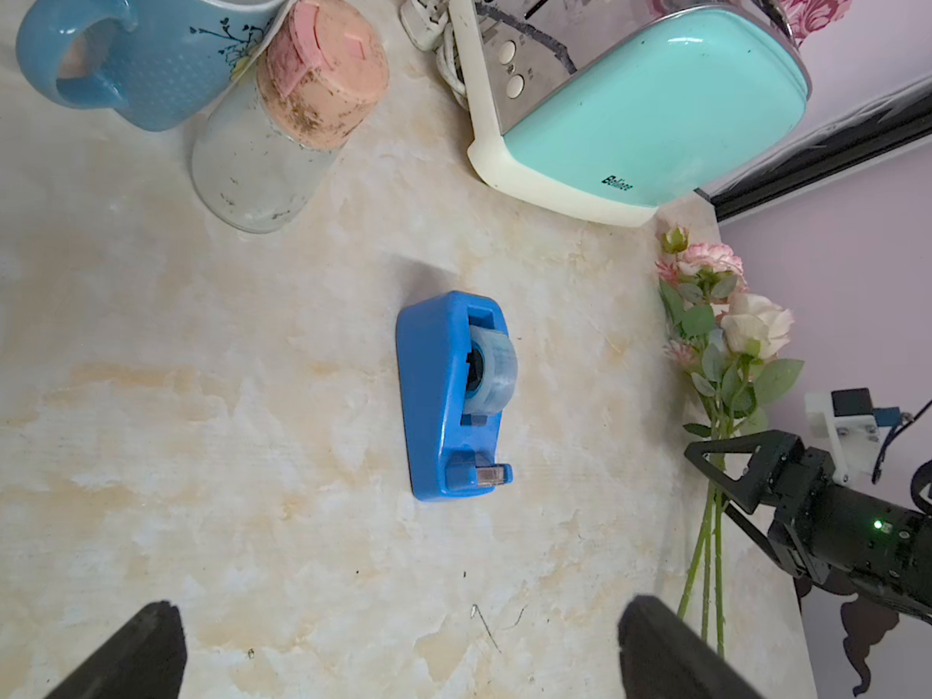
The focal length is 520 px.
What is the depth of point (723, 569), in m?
0.521
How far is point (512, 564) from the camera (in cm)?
35.5
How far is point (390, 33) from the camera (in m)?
0.414
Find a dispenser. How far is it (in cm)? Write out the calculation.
Position in the image: (456, 391)
Edge pixels: (401, 400), (514, 391)
Apparent size = sqrt((514 - 401)^2 + (400 - 391)^2) = 113 px
Physical size: about 6.9 cm
Distance = focal length * physical size / apparent size = 520 * 6.9 / 113 = 31.8 cm
